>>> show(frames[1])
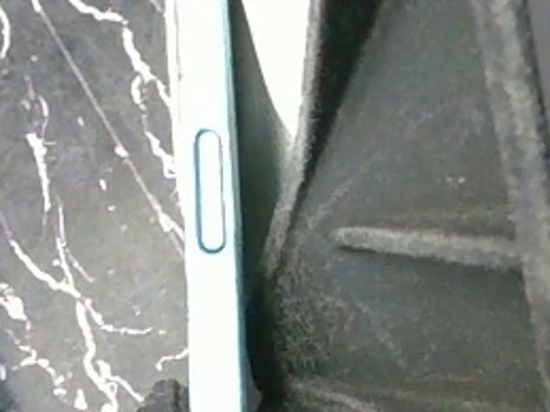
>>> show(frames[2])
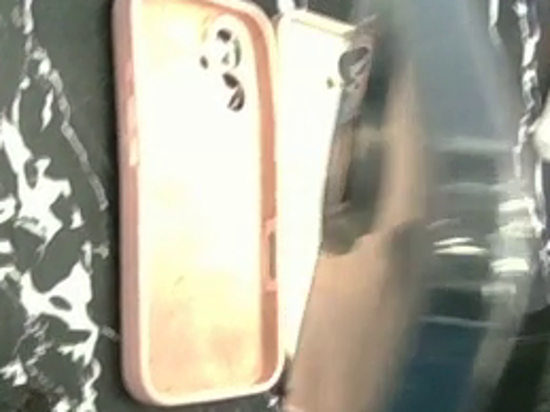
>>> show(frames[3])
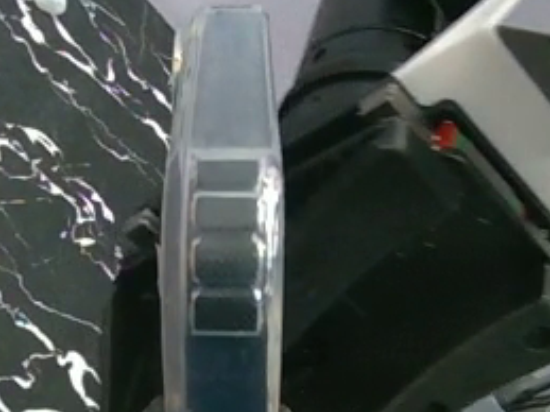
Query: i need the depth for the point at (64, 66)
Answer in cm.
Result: 61.8 centimeters
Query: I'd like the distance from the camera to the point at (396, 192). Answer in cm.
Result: 19.6 centimeters
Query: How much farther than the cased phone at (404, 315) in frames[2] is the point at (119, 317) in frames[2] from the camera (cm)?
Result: 22.7 centimeters
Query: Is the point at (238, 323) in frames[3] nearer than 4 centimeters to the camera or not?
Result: no
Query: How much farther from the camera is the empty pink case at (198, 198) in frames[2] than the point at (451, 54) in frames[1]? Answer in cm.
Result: 25.7 centimeters
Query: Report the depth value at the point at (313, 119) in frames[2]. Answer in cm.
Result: 40.9 centimeters
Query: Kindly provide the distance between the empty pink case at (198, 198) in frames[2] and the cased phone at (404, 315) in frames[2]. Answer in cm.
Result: 26.0 centimeters
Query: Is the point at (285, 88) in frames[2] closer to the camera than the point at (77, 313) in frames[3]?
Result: yes
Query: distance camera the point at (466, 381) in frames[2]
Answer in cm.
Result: 9.0 centimeters
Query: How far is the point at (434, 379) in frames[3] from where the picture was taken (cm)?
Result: 22.0 centimeters
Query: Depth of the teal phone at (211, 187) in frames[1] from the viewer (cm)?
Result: 12.3 centimeters
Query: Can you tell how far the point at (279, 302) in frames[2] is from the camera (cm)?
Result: 37.0 centimeters
